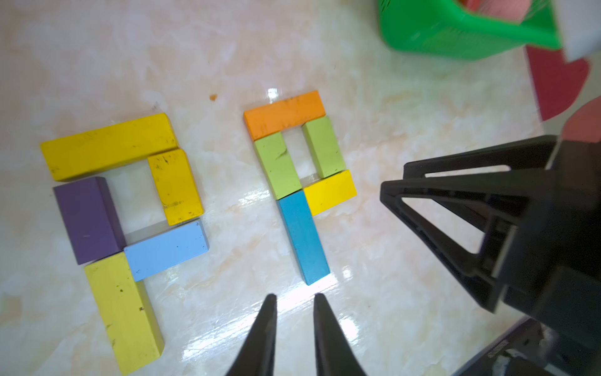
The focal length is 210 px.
What depth does the camera see the blue block near x=293, y=205 at? Measure in centimetres. -> approximately 21.9 cm
I need the width of the blue block near x=293, y=205. Measure in centimetres. -> approximately 2.9 cm
How long do you think the blue block near x=293, y=205 is? Measure in centimetres. -> approximately 9.0 cm
